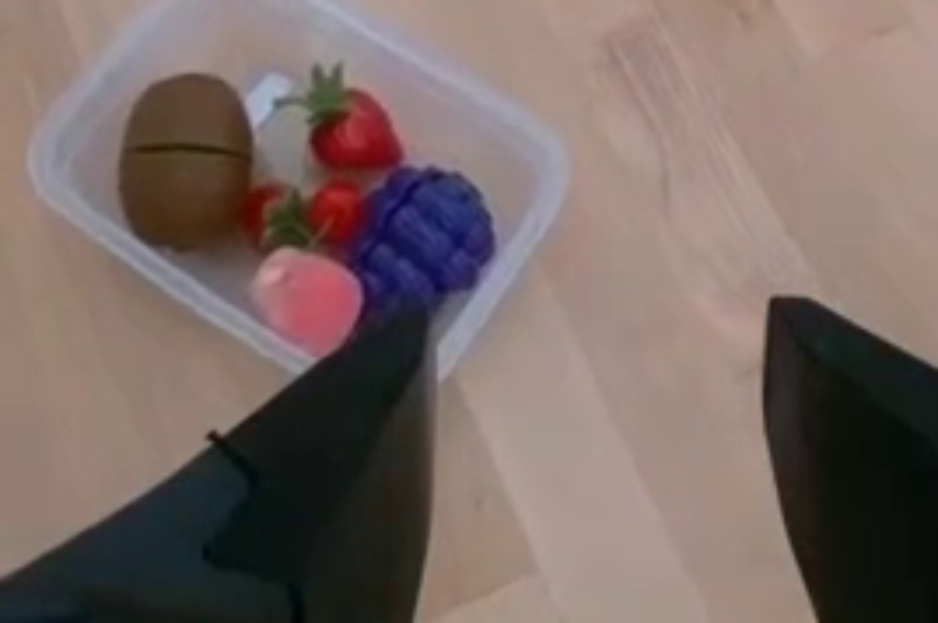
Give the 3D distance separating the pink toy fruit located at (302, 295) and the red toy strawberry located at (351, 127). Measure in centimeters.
7.6 cm
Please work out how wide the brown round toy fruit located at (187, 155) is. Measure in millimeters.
47 mm
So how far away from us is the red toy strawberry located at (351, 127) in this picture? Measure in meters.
0.430 m
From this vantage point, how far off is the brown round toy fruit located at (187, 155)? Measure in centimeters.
40.3 cm
